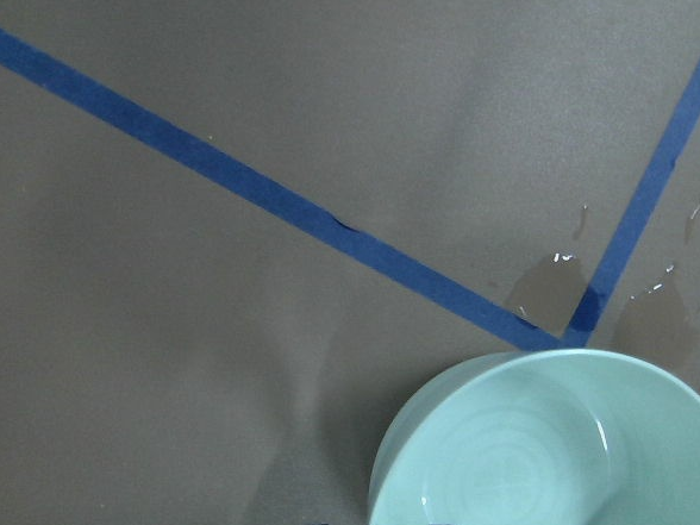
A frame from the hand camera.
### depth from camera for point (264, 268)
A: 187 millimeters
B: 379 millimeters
A

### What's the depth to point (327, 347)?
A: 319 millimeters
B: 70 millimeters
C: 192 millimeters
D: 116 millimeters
C

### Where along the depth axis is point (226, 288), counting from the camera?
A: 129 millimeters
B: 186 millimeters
B

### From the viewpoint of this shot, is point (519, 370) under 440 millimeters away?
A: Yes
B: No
A

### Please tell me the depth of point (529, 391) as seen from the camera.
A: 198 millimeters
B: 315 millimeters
A

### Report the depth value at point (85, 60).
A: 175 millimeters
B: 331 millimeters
A

